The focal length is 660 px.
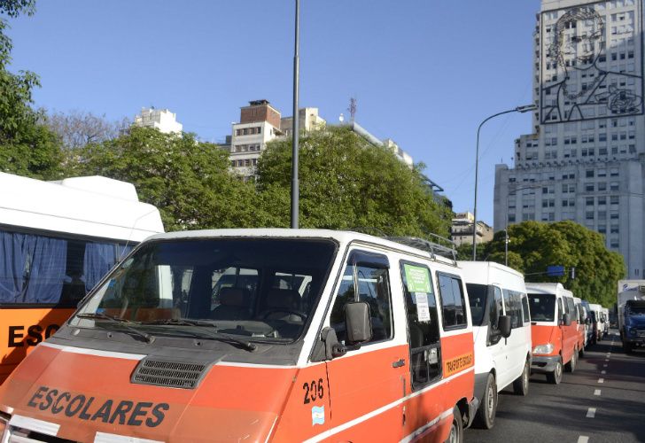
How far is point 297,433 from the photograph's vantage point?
11.1ft

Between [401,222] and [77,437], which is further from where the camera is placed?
[401,222]

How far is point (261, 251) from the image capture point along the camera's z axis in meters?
4.41

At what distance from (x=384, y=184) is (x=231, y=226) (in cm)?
1037

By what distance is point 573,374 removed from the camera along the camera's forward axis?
17.4 metres

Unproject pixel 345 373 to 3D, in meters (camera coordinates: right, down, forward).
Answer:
(0.13, 0.91, 3.97)

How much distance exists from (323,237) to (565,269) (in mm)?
67436

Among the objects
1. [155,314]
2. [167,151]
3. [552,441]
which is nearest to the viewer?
[155,314]

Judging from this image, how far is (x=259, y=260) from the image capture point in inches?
172

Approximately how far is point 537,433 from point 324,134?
23605mm

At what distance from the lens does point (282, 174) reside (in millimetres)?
31109

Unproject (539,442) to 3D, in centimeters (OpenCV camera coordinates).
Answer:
(278, 283, 852)

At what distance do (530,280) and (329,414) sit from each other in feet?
230

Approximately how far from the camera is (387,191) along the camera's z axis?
3098cm

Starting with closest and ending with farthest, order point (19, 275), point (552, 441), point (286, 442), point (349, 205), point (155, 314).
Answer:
point (286, 442)
point (155, 314)
point (19, 275)
point (552, 441)
point (349, 205)

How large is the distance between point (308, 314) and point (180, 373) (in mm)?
815

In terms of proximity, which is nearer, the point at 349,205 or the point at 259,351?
the point at 259,351

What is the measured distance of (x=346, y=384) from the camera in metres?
3.99

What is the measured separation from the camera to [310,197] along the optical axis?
92.4 feet

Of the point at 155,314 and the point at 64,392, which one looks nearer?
the point at 64,392

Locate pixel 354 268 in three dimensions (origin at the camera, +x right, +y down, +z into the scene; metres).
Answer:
(0.21, 0.31, 4.38)

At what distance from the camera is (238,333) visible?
12.7 ft

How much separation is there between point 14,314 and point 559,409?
860cm
